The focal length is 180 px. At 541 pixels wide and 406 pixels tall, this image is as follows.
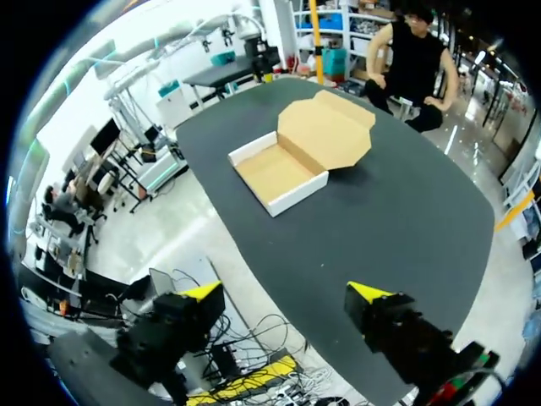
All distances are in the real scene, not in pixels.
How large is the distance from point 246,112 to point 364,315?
72.3 centimetres

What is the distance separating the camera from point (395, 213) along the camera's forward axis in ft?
1.064

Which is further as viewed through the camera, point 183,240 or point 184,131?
point 183,240

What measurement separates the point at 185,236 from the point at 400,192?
4.580 ft

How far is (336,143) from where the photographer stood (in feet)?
1.128

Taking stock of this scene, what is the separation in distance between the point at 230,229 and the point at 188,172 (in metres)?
1.620

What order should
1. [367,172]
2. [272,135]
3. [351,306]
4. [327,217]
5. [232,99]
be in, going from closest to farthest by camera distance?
[351,306]
[327,217]
[367,172]
[272,135]
[232,99]

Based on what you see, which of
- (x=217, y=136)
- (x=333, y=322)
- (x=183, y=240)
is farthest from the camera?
(x=183, y=240)

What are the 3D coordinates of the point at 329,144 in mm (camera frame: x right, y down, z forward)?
(101, -157, 352)

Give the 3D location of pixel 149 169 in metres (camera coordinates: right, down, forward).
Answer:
(-1.283, -0.454, 1.305)

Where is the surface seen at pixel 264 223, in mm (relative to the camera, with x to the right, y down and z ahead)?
(-36, 14, 352)

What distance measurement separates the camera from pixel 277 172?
1.347 ft

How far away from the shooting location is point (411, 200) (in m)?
0.333

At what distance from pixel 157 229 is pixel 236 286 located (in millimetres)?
968

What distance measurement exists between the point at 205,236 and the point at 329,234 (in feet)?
3.684

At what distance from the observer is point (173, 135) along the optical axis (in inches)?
84.83

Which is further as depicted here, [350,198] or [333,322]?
[350,198]

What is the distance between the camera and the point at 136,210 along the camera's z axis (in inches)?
59.77

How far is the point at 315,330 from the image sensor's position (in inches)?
9.64

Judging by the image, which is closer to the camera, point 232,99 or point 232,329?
point 232,99

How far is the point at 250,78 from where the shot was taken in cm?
283.4

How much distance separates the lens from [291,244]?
12.77 inches

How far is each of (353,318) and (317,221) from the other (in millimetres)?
260
